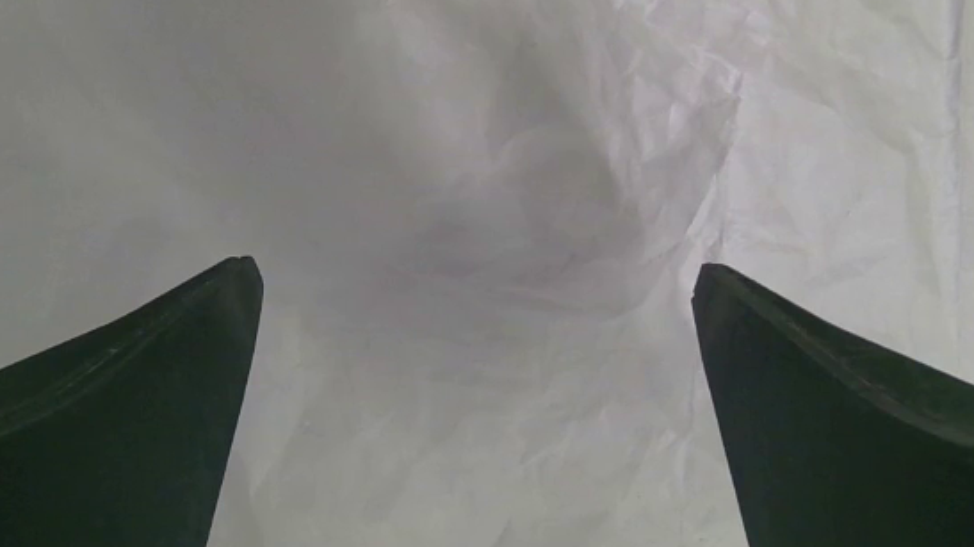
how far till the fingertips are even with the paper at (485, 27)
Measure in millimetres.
59 mm.
